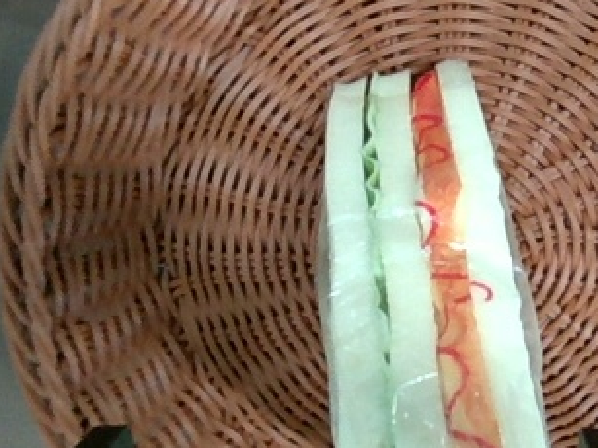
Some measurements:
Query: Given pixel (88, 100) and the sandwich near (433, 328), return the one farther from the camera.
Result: pixel (88, 100)
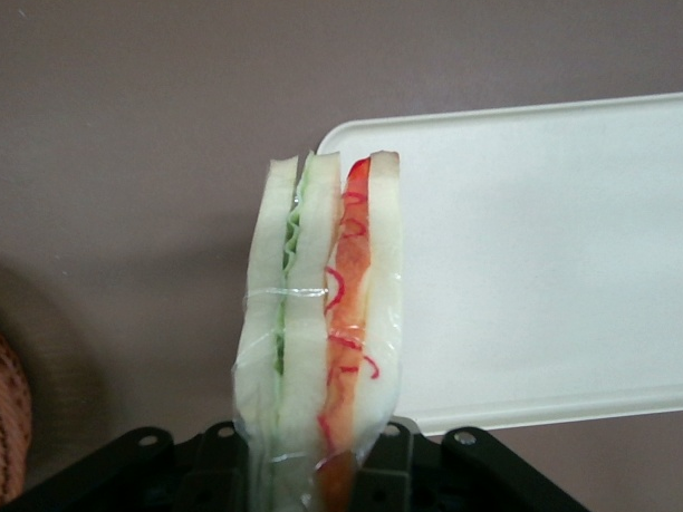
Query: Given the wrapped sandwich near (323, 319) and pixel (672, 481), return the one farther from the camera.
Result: pixel (672, 481)
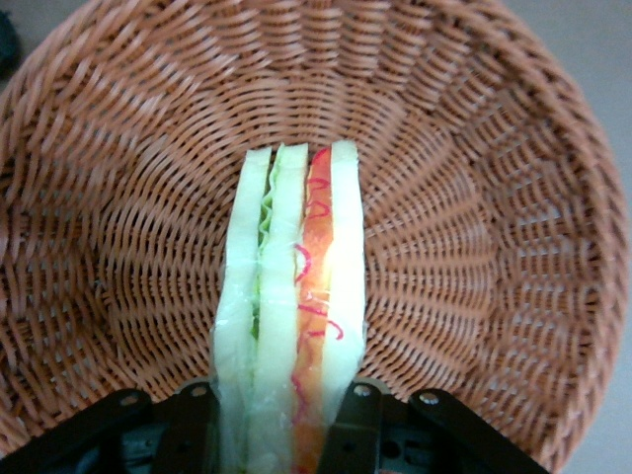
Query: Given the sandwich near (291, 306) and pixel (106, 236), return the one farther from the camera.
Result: pixel (106, 236)
